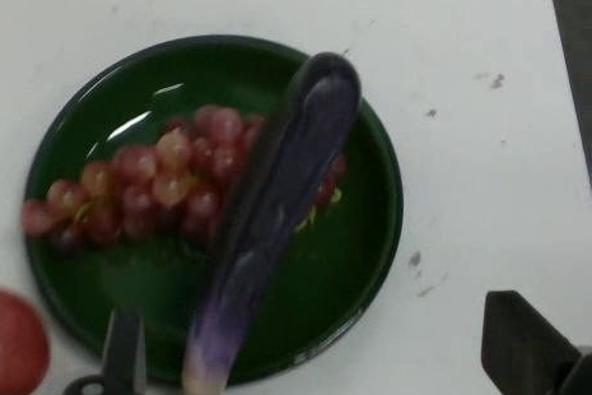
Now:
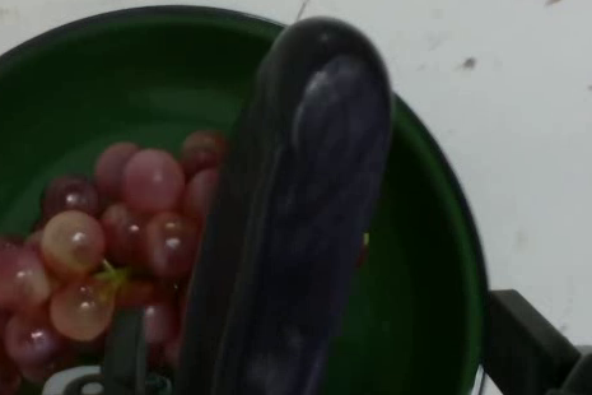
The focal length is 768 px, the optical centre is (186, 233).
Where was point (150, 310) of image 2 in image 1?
[207, 195]
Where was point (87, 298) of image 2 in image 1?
[174, 180]
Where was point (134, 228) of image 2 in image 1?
[208, 152]
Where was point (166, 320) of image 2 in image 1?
[214, 202]
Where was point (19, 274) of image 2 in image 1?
[141, 160]
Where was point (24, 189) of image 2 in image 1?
[145, 128]
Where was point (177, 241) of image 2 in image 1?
[230, 160]
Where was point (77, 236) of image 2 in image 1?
[176, 146]
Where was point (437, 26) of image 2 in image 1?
[419, 87]
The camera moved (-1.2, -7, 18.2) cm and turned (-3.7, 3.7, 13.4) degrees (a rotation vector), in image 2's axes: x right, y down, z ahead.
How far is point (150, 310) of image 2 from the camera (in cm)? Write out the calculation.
Same point in image 1: (207, 195)
Lens distortion: small
Without the rotation = (207, 195) rotated by (3.7, -3.7, -13.4) degrees = (143, 147)
Disparity in y = 147 − 310 = -163 px
Pixels from centre = 147 − 233 = -86 px
Depth = (focal length × move down − pixels from centre × move ahead) ÷ disparity = (768 × (-7) − (-86) × 18.2) ÷ (-163) = (-5376 − (-1565.2)) ÷ (-163) = -3810.8 ÷ (-163) = 23.4 cm
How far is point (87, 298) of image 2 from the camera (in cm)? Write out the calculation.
Same point in image 1: (174, 180)
Lens distortion: small
Without the rotation = (174, 180) rotated by (3.7, -3.7, -13.4) degrees = (107, 140)
Disparity in y = 140 − 298 = -158 px
Pixels from centre = 140 − 233 = -93 px
Depth = (focal length × move down − pixels from centre × move ahead) ÷ disparity = (768 × (-7) − (-93) × 18.2) ÷ (-158) = (-5376 − (-1692.6)) ÷ (-158) = -3683.4 ÷ (-158) = 23.3 cm
